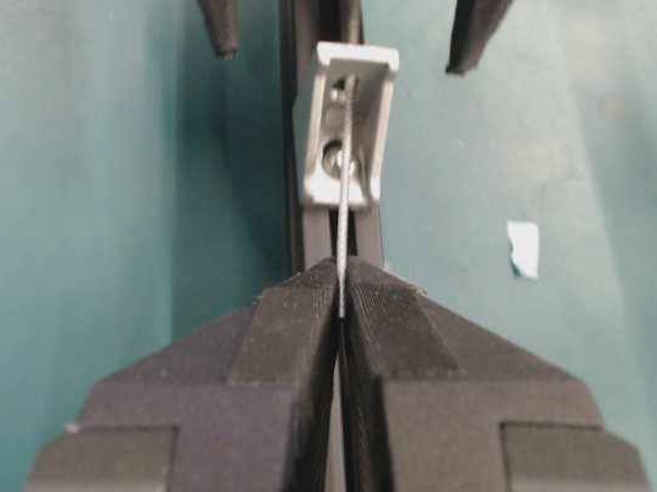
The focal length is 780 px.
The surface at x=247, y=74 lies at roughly 241 mm from the camera.
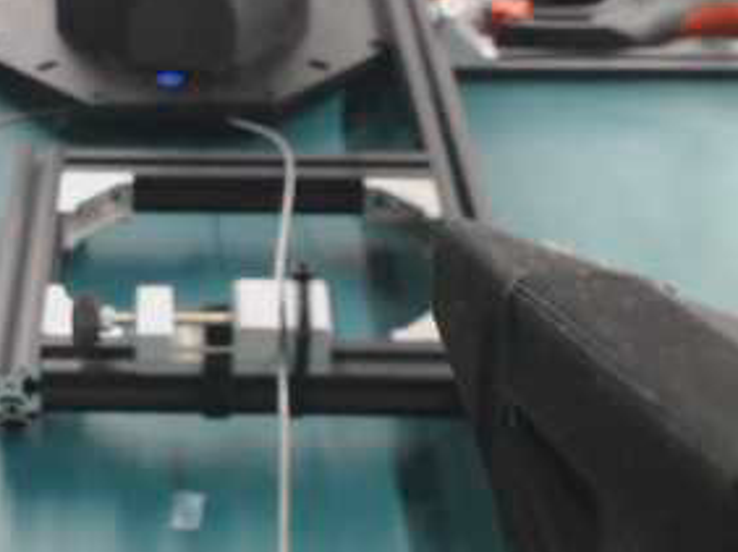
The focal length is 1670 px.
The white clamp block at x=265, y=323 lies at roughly 549 mm from the camera.
